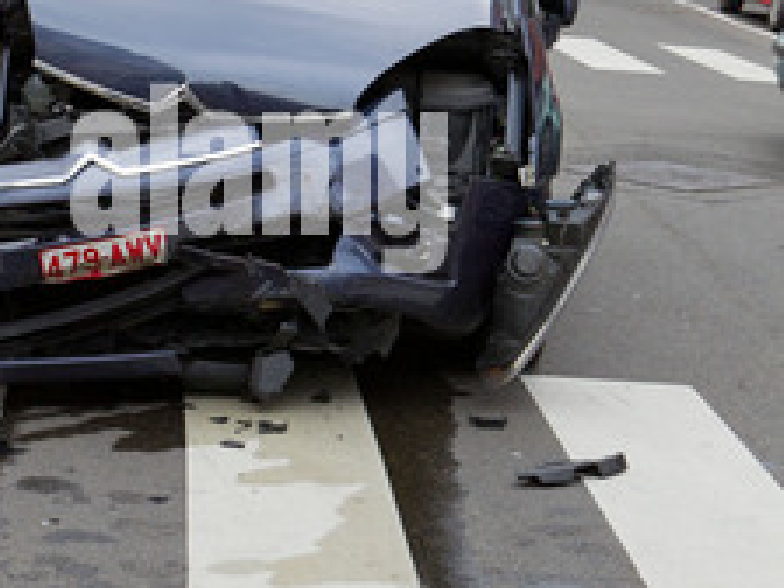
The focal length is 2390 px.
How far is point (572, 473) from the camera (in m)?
6.18
